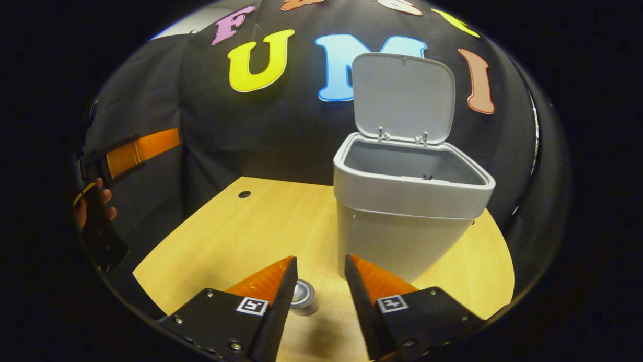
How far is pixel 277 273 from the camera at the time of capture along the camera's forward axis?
0.101 metres

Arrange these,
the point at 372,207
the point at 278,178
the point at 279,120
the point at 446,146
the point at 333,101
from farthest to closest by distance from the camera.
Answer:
1. the point at 278,178
2. the point at 279,120
3. the point at 333,101
4. the point at 446,146
5. the point at 372,207

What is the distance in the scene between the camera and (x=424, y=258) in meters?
0.189

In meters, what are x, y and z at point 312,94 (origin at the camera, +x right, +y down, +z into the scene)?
(-0.026, -0.304, 0.451)

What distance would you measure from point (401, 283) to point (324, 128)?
0.502 metres

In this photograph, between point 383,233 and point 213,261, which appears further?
point 213,261

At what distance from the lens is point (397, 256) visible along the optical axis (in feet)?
0.666

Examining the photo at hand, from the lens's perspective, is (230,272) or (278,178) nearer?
(230,272)

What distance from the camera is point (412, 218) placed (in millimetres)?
160

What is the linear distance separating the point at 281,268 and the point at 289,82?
0.554 meters

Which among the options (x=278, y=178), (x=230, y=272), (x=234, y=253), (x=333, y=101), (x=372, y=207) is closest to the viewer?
(x=372, y=207)

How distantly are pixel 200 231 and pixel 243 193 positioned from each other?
25.4 cm

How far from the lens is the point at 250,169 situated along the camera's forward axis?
27.90 inches

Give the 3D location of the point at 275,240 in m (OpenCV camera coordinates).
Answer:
(-0.122, 0.177, 0.402)

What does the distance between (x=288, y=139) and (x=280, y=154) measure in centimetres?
7.8

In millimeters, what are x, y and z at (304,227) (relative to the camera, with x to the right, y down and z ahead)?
(-48, 146, 446)

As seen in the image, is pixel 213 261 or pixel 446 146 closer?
pixel 446 146

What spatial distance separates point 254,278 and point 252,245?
341mm

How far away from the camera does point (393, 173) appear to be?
334mm

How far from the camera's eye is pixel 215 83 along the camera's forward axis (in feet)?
1.550

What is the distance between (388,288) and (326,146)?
1.656ft

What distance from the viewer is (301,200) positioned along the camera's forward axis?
56.4 centimetres

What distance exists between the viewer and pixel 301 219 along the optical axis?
47.5 centimetres
